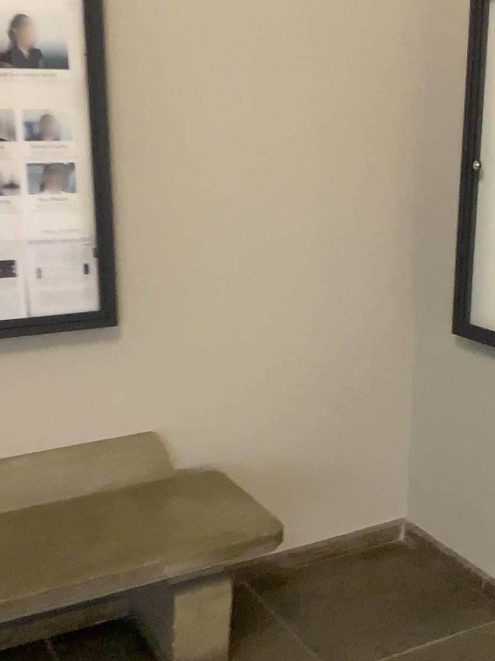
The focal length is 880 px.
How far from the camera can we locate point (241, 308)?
292 cm

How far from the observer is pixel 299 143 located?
9.46 ft

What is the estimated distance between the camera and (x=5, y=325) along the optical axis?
8.44ft

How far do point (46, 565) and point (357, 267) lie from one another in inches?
57.0

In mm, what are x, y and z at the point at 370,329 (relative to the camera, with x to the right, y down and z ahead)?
(439, -3, 3154)

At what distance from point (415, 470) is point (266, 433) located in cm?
67

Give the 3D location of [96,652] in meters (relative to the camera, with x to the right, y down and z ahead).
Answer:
(-0.46, 0.97, 2.69)

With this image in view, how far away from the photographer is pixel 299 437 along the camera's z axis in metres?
3.13

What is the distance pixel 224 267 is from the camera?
2864 mm

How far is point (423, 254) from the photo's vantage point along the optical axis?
3.15 m

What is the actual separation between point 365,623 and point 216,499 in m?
0.64

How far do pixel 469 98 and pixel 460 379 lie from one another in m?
0.95

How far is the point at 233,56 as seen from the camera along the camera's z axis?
8.93 ft

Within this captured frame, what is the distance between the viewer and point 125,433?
2833 mm

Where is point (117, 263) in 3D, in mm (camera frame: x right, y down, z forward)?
(-391, -201, 2671)

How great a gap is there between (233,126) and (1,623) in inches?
62.3

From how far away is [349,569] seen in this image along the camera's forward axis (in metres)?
3.12
